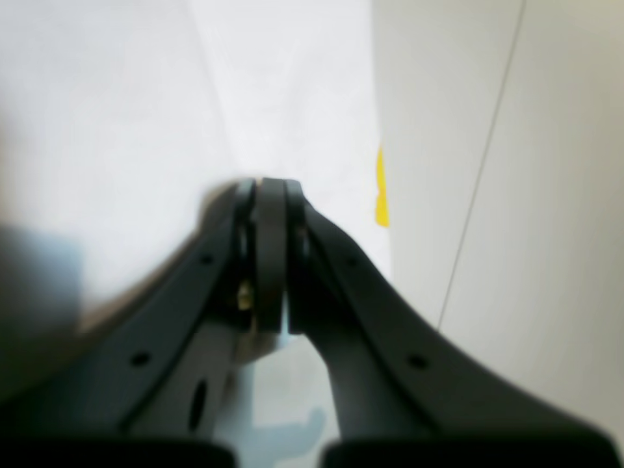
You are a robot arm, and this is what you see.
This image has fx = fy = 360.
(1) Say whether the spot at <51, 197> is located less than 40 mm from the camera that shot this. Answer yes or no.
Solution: no
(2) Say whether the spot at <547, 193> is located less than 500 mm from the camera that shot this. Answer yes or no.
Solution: yes
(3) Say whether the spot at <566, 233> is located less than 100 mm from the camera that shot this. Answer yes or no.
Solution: no
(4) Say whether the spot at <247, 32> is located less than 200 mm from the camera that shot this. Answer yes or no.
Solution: yes
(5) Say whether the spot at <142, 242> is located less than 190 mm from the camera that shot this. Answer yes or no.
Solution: yes
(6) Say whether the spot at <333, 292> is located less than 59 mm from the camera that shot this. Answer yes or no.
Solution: no
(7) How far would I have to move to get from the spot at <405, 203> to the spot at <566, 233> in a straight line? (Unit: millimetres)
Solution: 177
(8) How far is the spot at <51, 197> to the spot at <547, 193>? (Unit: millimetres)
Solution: 286
